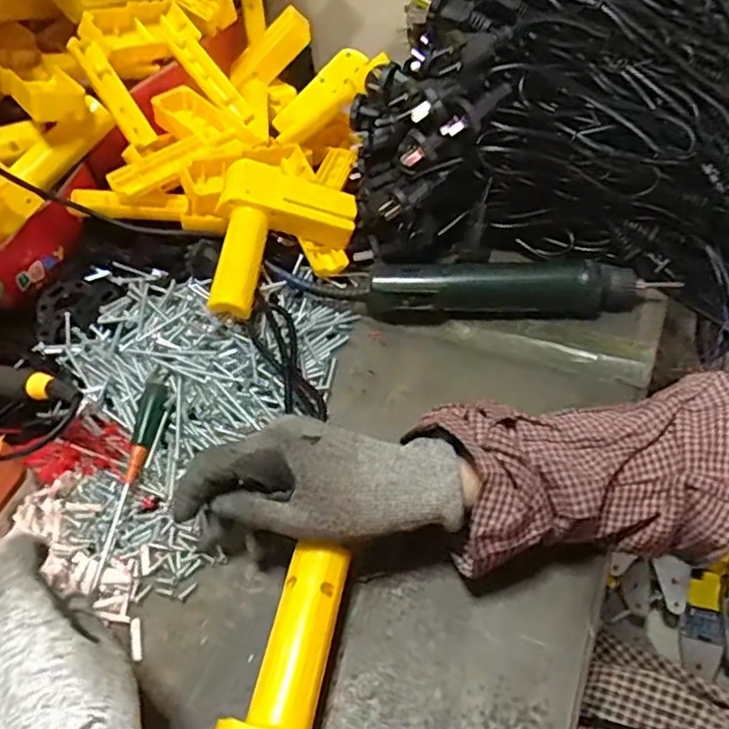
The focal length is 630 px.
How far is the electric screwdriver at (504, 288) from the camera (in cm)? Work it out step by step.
Edge pixels: (369, 284), (680, 286)
True size across the line of sight ≈ 25.6 cm
Size in the image = √((680 − 369)² + (286 − 284)²) = 311 px
Depth = focal length × true size ÷ size in the image = 630 × 25.6 ÷ 311 = 51.9 cm
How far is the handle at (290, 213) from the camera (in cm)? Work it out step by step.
Edge pixels: (245, 158), (245, 319)
True size across the line of sight ≈ 13.1 cm
Size in the image = 319 − 158 = 161 px
Depth = focal length × true size ÷ size in the image = 630 × 13.1 ÷ 161 = 51.3 cm
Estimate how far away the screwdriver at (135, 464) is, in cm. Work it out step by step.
Edge pixels: (153, 376), (94, 594)
True size across the line of sight ≈ 15.4 cm
Size in the image = √((153 − 94)² + (594 − 376)²) = 226 px
Depth = focal length × true size ÷ size in the image = 630 × 15.4 ÷ 226 = 42.9 cm
